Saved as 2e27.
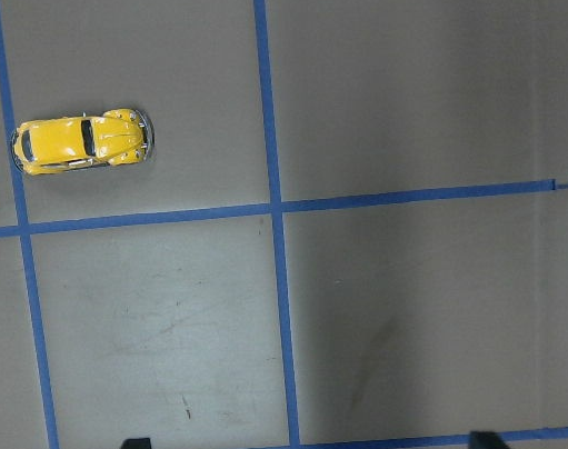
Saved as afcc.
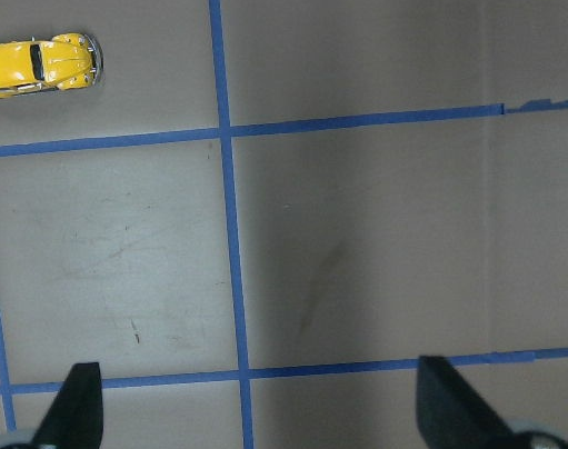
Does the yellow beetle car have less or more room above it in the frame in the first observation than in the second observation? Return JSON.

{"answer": "more"}

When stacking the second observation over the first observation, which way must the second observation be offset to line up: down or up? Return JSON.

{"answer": "down"}

